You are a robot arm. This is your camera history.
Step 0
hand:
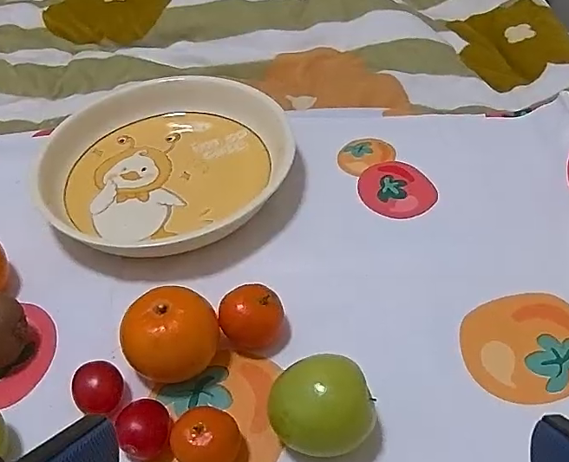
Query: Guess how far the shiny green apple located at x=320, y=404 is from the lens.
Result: Around 313 millimetres.
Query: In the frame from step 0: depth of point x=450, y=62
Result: Around 902 millimetres.
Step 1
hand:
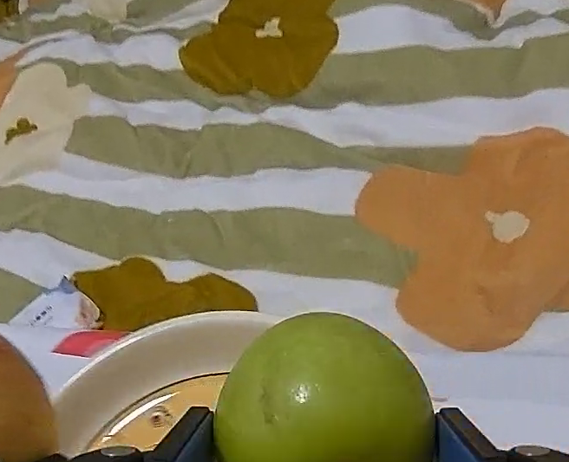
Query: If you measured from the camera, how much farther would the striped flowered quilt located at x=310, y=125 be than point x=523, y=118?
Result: Around 111 millimetres.
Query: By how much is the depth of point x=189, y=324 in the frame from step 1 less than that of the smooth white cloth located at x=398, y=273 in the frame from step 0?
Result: 118 millimetres.
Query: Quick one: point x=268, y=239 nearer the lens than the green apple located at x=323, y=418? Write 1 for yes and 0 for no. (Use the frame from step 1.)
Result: 0
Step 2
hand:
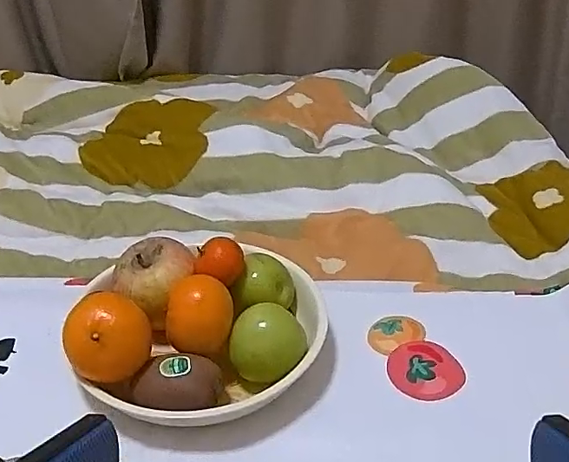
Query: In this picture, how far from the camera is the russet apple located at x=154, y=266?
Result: Around 482 millimetres.
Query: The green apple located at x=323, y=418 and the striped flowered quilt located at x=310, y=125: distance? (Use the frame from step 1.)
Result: Around 649 millimetres.
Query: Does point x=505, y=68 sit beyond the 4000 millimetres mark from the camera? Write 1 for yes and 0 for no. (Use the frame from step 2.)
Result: 0
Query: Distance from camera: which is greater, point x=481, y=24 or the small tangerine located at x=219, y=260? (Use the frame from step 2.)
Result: Point x=481, y=24.
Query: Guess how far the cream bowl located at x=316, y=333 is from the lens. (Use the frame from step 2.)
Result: Around 471 millimetres.
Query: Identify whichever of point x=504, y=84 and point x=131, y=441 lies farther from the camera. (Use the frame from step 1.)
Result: Point x=504, y=84.
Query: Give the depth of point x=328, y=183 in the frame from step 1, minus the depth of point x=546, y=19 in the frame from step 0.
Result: -305 millimetres.
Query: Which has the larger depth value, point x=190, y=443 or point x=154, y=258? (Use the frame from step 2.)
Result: Point x=154, y=258.
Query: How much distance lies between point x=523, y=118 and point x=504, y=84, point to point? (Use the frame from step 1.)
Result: Around 49 millimetres.
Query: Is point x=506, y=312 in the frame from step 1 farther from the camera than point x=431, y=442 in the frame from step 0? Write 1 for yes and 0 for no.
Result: 1
